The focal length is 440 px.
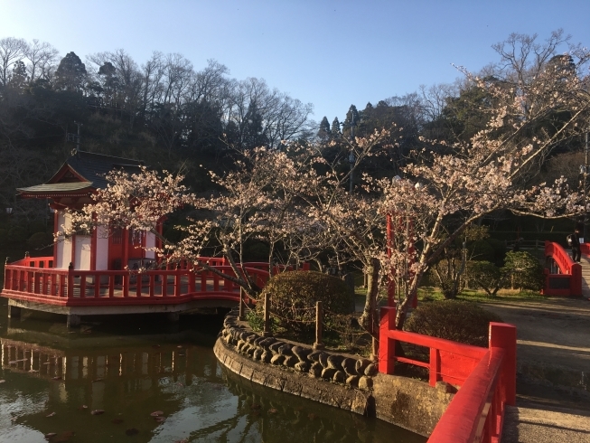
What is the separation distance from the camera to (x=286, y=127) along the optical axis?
137 ft

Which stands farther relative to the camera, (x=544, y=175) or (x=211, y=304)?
(x=544, y=175)

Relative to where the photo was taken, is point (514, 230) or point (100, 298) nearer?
point (100, 298)

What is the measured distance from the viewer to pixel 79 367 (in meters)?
9.08

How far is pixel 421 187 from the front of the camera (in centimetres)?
805

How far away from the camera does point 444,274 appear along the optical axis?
14891mm

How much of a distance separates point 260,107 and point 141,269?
34.2 metres

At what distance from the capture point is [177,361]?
9633 millimetres

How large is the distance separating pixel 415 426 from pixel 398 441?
30 centimetres

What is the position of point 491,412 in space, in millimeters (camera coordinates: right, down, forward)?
(1397, 1362, 3170)

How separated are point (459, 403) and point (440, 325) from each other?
4.35 m

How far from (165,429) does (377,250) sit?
14.3ft

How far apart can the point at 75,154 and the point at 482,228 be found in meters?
17.1

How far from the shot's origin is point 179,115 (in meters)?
42.6

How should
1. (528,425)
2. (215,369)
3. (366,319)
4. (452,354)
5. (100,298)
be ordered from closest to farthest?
(528,425), (452,354), (366,319), (215,369), (100,298)

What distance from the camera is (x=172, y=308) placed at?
474 inches

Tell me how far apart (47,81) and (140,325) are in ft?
117

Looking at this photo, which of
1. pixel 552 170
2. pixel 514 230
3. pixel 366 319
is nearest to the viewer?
pixel 366 319

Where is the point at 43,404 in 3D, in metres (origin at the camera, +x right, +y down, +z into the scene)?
(-4.04, 2.95, 7.16)

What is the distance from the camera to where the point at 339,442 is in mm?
6203

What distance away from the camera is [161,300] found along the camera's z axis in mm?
11891

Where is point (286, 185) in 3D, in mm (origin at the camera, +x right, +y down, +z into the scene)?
(-156, -686, 8555)

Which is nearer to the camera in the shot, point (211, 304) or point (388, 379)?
point (388, 379)
